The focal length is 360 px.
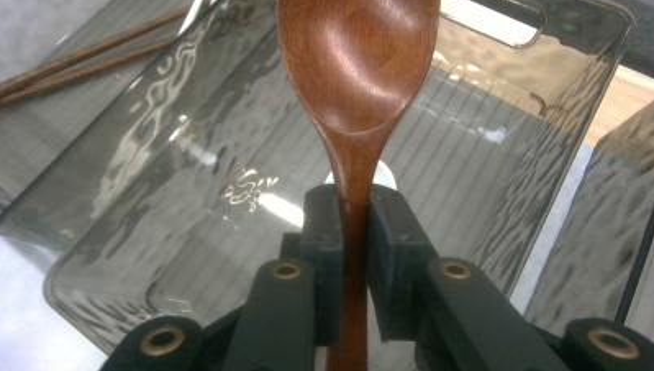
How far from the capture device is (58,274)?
5.38 inches

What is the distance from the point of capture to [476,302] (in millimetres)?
59

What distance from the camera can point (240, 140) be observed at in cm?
22.9

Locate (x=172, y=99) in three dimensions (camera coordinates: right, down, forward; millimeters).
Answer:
(-85, -47, 194)

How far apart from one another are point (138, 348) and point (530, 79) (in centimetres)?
26.5

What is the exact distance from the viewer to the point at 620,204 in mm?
171

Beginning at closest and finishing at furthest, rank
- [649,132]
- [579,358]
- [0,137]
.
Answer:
1. [579,358]
2. [649,132]
3. [0,137]

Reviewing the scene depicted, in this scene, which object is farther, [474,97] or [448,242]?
[474,97]

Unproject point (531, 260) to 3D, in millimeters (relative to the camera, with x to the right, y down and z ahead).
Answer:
(122, 44, 213)

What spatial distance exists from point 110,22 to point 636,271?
36.3cm

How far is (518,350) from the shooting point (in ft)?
0.16

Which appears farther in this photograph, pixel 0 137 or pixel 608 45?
pixel 0 137

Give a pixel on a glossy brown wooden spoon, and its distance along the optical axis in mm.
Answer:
(358,58), 79 mm

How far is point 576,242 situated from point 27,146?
1.145ft

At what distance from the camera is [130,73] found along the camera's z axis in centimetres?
26.1

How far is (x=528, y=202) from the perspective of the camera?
0.561 ft

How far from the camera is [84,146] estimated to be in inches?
6.39

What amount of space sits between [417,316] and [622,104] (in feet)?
0.88
